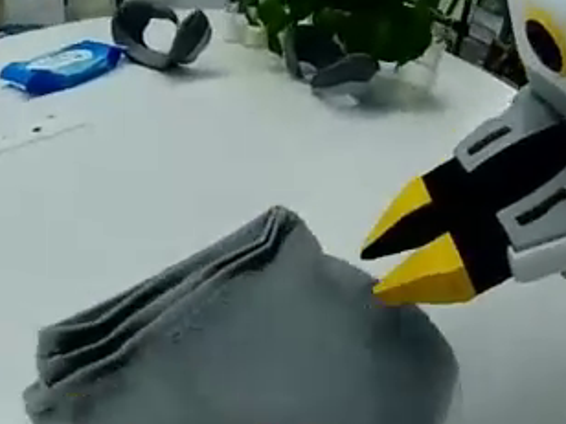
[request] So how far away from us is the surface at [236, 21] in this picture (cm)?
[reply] I'd estimate 72.0 centimeters.
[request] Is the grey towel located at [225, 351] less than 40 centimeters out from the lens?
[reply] yes
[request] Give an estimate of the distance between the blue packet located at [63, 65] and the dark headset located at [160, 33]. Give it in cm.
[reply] It comes to 34.2 centimeters.
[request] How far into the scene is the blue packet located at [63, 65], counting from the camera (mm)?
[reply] That's 472 millimeters.
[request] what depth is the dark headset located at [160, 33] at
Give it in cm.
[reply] The dark headset located at [160, 33] sits about 76.2 centimeters away.
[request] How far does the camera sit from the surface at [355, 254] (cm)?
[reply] Looks like 30.8 centimeters.
